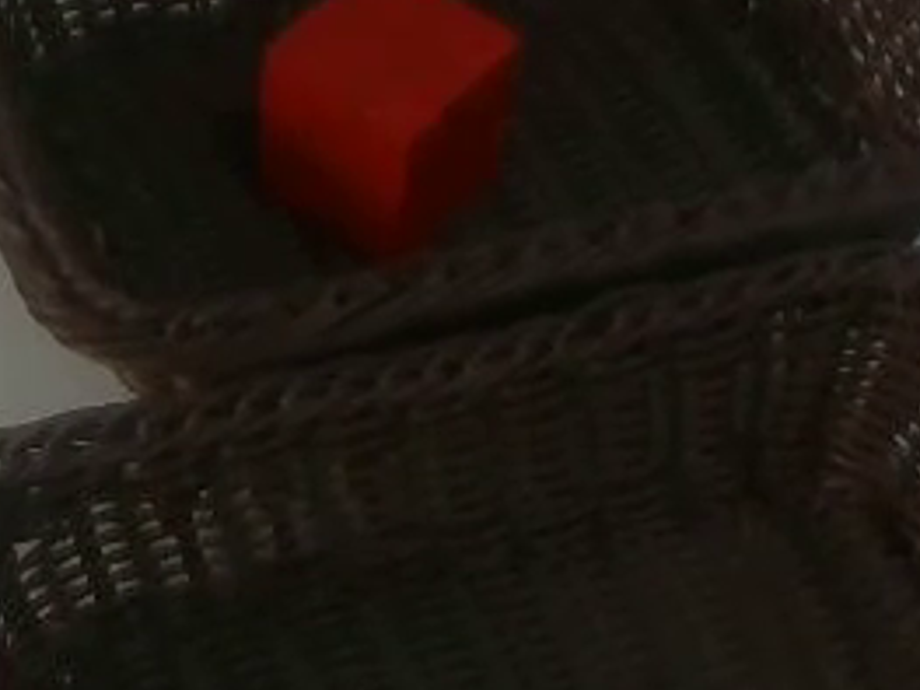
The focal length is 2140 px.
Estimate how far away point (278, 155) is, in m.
0.583
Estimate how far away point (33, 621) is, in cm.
51.2
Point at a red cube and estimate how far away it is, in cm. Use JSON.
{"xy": [386, 92], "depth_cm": 55.1}
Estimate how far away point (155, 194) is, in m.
0.604
